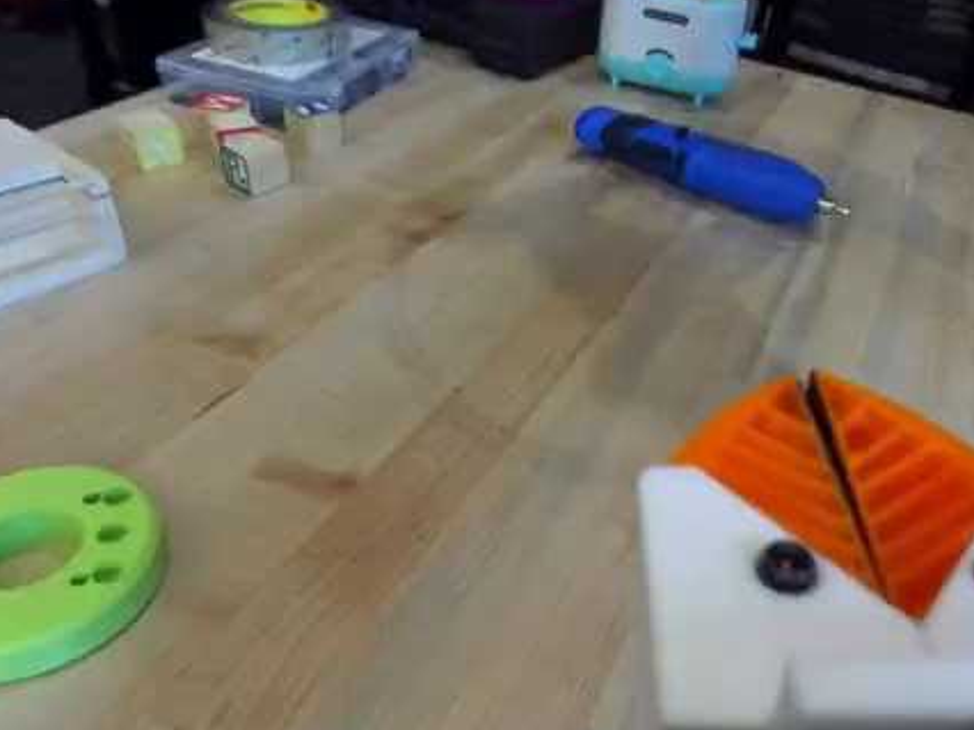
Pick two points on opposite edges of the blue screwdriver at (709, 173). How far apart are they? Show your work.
Physical span ≈ 4.0 cm
Endpoints: (702, 193), (722, 142)
Span in pixels = sqrt((722 - 702)^2 + (193 - 142)^2) = 55 px
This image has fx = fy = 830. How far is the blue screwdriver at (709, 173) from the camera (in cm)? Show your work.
Depth = focal length * physical span / span in pixels = 830 * 4.0 / 55 = 60.4 cm
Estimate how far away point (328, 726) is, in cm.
28.4
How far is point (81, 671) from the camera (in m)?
0.289
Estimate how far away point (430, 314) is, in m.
0.482
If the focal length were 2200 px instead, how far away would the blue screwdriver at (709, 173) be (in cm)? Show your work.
Depth = focal length * physical span / span in pixels = 2200 * 4.0 / 55 = 160.0 cm
